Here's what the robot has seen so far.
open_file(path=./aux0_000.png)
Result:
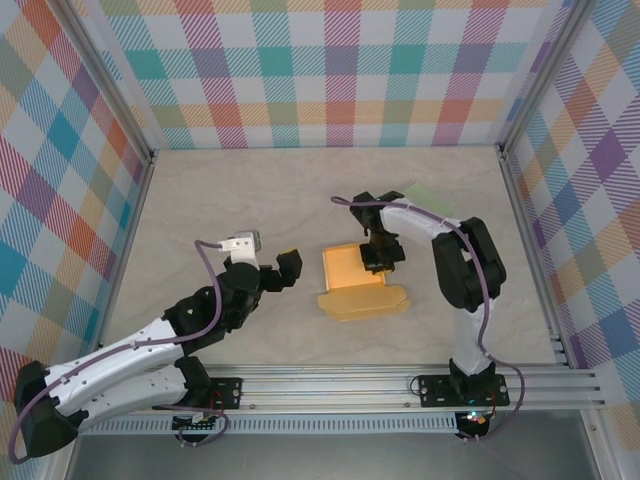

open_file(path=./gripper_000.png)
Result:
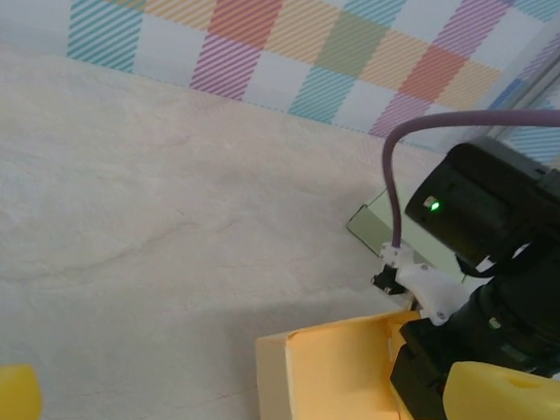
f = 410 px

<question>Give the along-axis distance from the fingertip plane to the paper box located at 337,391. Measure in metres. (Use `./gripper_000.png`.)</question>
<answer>Approximately 0.173 m.</answer>
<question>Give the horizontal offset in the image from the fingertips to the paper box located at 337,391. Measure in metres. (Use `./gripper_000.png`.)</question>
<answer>0.081 m to the right.</answer>
